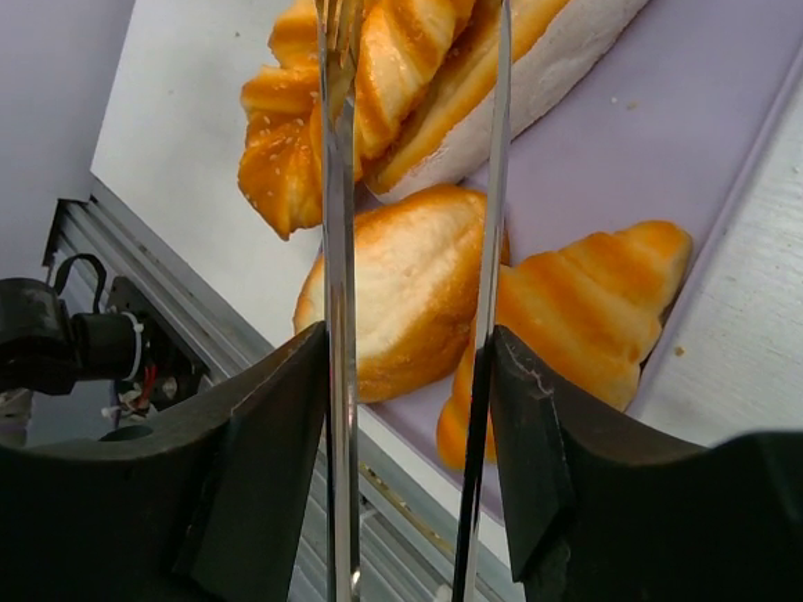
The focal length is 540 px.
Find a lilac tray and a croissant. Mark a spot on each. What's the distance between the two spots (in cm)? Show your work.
Lilac tray: at (661, 134), depth ≈ 24.1 cm
Croissant: at (584, 303), depth ≈ 21.6 cm
Gap across the image ≈ 8.5 cm
Depth gap = 24.1 - 21.6 = 2.5 cm
Straight-line distance = sqrt(gap across the image^2 + depth gap^2) = sqrt(8.5^2 + 2.5^2) = 8.9 cm
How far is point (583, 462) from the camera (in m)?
0.061
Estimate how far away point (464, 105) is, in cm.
26.2
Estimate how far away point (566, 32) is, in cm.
23.6
